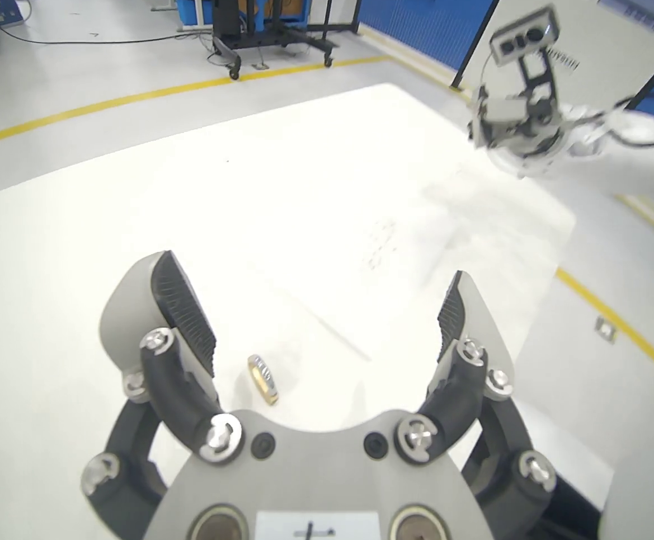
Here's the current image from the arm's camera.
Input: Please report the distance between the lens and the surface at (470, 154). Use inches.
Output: Close to 23.8in.
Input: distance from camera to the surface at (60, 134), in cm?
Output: Estimated at 127.4cm.
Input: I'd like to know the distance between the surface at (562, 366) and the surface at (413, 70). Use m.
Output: roughly 3.047m
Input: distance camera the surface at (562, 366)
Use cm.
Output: Maybe 106.9cm.
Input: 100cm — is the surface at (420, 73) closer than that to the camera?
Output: No.
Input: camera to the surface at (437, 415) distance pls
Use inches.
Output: Looks like 2.7in.
